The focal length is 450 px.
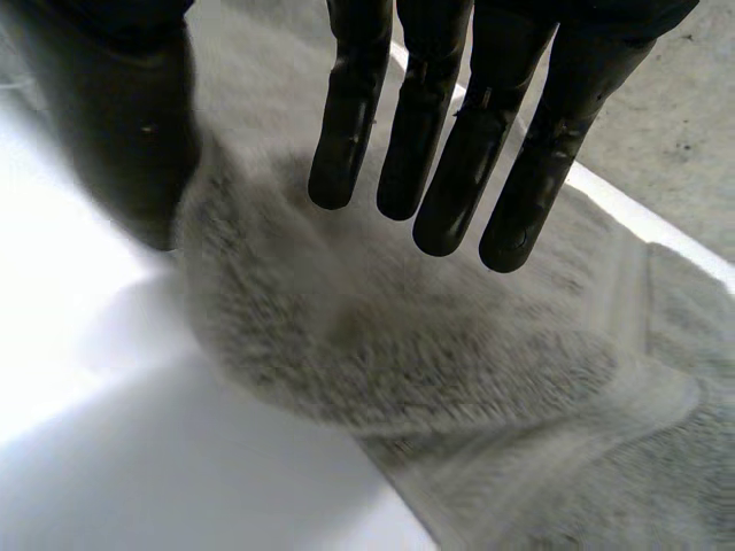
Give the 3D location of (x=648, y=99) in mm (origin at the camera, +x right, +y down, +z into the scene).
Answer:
(337, -204, 530)

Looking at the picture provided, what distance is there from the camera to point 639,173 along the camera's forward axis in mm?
555

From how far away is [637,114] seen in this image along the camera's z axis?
1.771ft

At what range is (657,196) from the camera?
55.0 centimetres

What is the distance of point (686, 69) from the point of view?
1.647ft

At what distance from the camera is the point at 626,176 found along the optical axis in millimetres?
564

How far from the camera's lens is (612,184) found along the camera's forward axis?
0.57 meters

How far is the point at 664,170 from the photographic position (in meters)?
0.54

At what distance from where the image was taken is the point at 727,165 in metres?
0.50

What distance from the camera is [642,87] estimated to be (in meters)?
0.53
